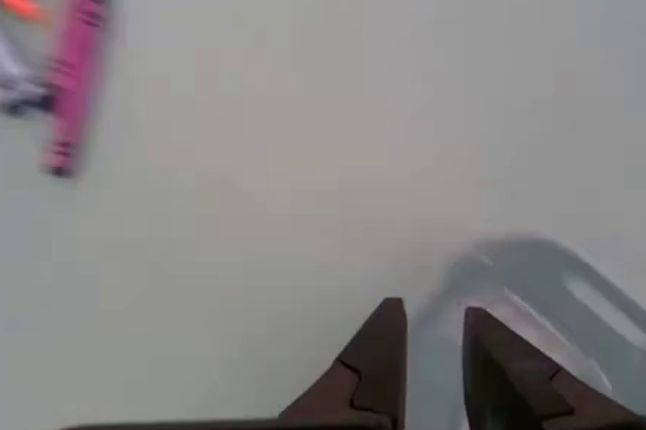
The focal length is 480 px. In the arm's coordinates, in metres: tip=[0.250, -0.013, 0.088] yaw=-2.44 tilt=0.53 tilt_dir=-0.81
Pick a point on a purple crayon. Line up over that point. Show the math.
Purple crayon: pixel (82, 60)
Where the gripper would land: (430, 328)
Gap right in the picture ≈ -0.130 m
Gap up in the picture ≈ 0.098 m
Picture right, in the arm's axes = (cos(yaw), sin(yaw)) = (cos(-2.44), sin(-2.44)) = (-0.764, -0.645)
Picture up, in the arm's axes = (-sin(yaw), cos(yaw)) = (0.645, -0.764)
Move = gap right * picture right + gap up * picture up = -0.130 * (-0.764, -0.645) + 0.098 * (0.645, -0.764) = (0.163, 0.009) m
Goal = tip + move = (0.250, -0.013) + (0.163, 0.009) = (0.413, -0.004) m
Length of the move = sqrt(0.163^2 + 0.009^2) = 0.163 m
Lined up before moving (within 0.02 m)? 0.163 >= 0.02, so no
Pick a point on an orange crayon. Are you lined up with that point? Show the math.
Orange crayon: pixel (23, 3)
Where the gripper would land: (430, 328)
Gap right in the picture ≈ -0.157 m
Gap up in the picture ≈ 0.122 m
Picture right, in the arm's axes = (cos(yaw), sin(yaw)) = (cos(-2.44), sin(-2.44)) = (-0.764, -0.645)
Picture up, in the arm's axes = (-sin(yaw), cos(yaw)) = (0.645, -0.764)
Move = gap right * picture right + gap up * picture up = -0.157 * (-0.764, -0.645) + 0.122 * (0.645, -0.764) = (0.199, 0.008) m
Goal = tip + move = (0.250, -0.013) + (0.199, 0.008) = (0.449, -0.005) m
Length of the move = sqrt(0.199^2 + 0.008^2) = 0.199 m
Lined up (within 0.02 m)? 0.199 >= 0.02, so no
